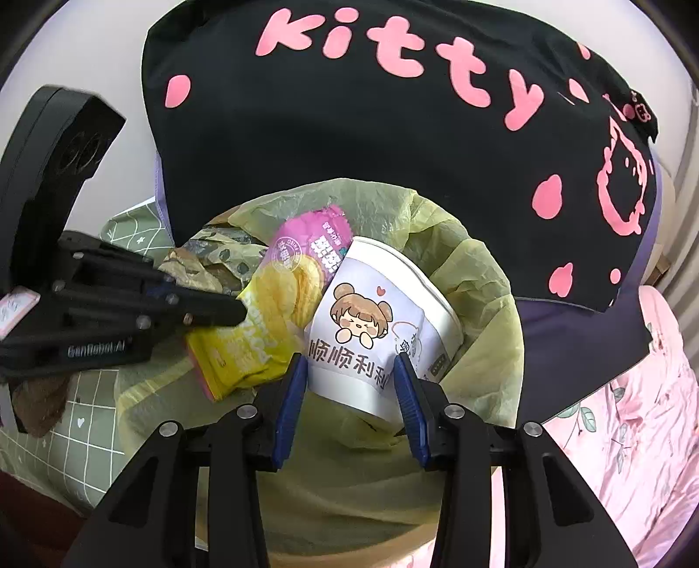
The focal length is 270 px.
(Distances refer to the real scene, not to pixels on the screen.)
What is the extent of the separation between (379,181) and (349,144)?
41mm

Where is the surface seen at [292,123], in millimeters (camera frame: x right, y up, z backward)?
(-44, 135, -181)

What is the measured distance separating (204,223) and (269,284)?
0.460 ft

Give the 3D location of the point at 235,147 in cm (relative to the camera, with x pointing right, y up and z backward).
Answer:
(-9.4, 12.2, -18.8)

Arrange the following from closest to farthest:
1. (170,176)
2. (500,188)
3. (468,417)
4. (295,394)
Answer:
(468,417)
(295,394)
(170,176)
(500,188)

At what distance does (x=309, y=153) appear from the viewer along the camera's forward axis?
0.636 feet

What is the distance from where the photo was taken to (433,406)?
80 mm

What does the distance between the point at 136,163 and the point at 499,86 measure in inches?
17.89

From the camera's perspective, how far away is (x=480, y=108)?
17.9cm

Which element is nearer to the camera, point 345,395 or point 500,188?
point 345,395

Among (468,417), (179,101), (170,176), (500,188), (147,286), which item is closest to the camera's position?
(468,417)

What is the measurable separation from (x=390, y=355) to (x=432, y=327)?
31mm

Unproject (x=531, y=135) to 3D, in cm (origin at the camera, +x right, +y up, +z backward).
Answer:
(18.8, 16.4, -19.5)

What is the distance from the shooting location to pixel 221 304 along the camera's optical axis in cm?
14.5

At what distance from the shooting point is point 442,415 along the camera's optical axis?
72mm

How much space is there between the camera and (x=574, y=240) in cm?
31.2

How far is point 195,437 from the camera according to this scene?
0.067 m

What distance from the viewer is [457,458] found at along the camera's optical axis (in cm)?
5.5

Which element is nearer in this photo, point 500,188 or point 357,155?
point 357,155

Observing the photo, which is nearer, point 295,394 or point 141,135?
point 295,394

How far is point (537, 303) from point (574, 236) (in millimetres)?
136

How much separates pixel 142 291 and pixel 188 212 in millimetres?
135

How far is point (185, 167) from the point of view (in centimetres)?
20.1
